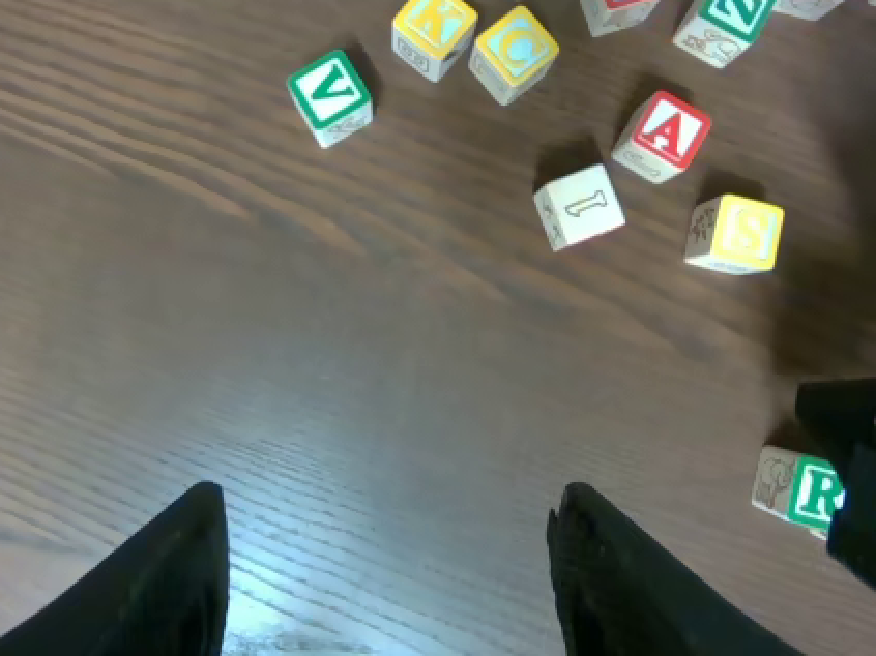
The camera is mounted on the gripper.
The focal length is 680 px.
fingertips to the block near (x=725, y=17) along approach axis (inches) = 10.5
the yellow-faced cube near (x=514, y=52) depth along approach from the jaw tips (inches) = 10.2
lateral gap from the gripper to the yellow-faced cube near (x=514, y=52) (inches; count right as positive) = +2.4
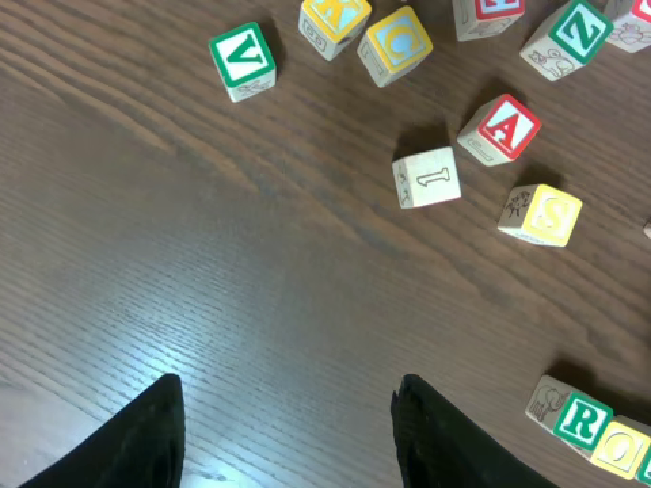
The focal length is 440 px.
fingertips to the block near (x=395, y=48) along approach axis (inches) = 8.1
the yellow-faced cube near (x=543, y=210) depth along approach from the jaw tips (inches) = 6.7
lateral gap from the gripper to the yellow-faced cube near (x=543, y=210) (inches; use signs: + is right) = +6.0
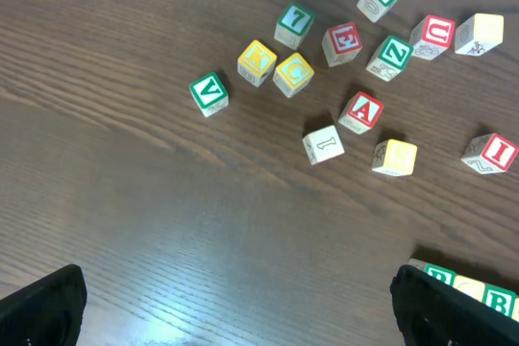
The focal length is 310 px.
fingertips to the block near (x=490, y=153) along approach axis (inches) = 8.6
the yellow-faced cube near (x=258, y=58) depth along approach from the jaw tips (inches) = 10.6
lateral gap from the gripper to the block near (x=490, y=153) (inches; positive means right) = +10.1
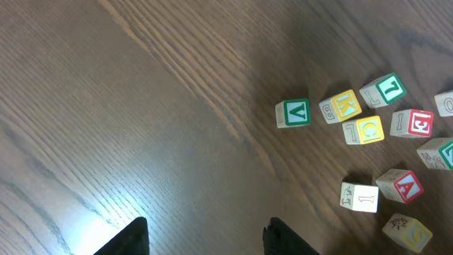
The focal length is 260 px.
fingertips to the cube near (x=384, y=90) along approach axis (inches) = 9.0
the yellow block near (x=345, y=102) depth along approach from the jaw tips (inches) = 8.6
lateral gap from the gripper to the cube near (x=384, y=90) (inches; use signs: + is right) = +8.4
